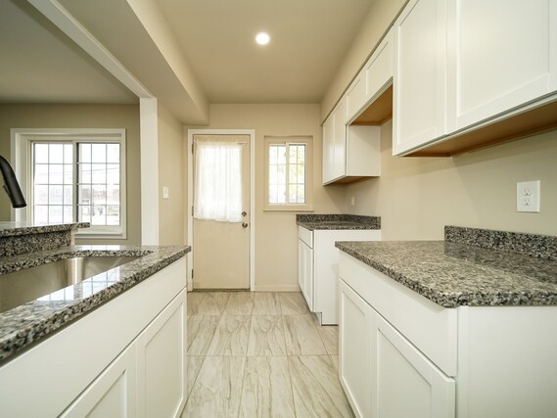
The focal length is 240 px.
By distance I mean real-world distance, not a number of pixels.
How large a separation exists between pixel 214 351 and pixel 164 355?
3.15 ft

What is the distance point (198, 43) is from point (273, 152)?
154 centimetres

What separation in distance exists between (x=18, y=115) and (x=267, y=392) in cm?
441

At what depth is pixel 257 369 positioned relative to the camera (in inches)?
66.2

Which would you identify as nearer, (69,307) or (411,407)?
(69,307)

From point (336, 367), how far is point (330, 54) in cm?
255

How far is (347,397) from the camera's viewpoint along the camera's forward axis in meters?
1.36

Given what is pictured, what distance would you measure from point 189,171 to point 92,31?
185 centimetres

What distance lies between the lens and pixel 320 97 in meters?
3.08

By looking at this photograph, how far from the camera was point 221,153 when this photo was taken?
3167 millimetres

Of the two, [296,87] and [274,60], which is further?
[296,87]

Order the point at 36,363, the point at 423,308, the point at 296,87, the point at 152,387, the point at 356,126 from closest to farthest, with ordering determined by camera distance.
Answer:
the point at 36,363
the point at 423,308
the point at 152,387
the point at 356,126
the point at 296,87

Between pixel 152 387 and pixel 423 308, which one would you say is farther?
pixel 152 387

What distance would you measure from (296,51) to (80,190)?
330 cm

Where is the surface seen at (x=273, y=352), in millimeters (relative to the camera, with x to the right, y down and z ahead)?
(-44, 1093, 1862)

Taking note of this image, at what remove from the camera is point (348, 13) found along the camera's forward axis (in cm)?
177

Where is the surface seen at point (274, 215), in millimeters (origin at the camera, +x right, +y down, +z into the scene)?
(-65, 90, 3257)

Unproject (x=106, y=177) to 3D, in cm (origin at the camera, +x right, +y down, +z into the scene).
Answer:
(-238, -43, 324)

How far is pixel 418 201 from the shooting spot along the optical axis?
5.58 ft

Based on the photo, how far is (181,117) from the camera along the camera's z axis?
2.89 metres

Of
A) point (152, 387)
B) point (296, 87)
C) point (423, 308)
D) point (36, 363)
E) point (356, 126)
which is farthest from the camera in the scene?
point (296, 87)

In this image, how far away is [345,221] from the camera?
10.00ft

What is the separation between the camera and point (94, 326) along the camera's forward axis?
590 mm
